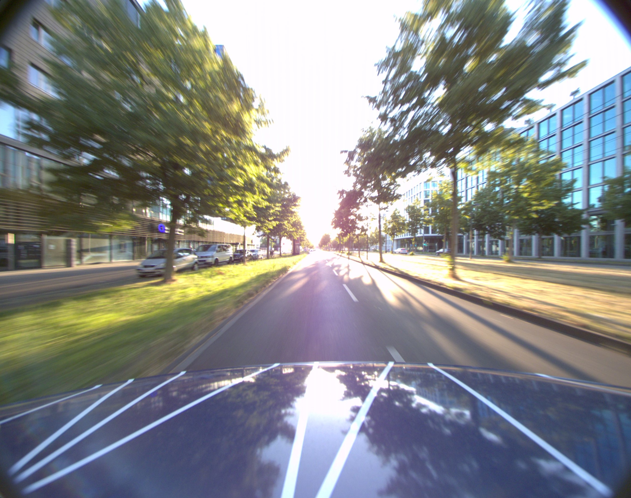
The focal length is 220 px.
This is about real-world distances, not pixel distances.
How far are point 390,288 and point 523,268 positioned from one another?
12.2 m

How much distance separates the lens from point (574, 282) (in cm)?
900

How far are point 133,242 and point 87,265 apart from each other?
204 inches

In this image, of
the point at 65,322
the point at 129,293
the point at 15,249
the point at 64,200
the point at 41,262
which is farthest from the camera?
the point at 41,262

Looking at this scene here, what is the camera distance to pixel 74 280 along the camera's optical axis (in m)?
11.7

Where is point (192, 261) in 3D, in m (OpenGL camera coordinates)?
(-8.09, -0.65, -14.39)

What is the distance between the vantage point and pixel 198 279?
36.9 feet

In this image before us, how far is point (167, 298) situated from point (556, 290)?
1303 centimetres

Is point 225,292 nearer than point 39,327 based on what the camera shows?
No

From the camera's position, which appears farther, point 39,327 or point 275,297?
point 275,297

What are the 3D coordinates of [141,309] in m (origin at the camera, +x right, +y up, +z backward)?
(-4.78, -1.58, -6.05)

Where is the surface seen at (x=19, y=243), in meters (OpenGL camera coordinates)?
(-19.45, 0.55, -14.48)

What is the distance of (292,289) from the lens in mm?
9195

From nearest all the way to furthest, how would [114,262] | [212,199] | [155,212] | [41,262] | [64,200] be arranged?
[64,200]
[212,199]
[41,262]
[114,262]
[155,212]

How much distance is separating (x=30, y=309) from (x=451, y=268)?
44.0 feet

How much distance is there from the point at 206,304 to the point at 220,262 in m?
13.3

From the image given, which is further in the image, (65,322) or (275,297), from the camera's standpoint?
(275,297)

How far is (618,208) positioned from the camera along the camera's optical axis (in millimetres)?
19744

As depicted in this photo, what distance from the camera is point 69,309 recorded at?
5.75m

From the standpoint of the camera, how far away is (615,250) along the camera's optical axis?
29661 millimetres

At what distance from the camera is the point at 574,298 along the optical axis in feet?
20.9

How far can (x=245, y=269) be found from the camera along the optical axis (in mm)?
16019

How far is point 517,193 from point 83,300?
89.8 ft
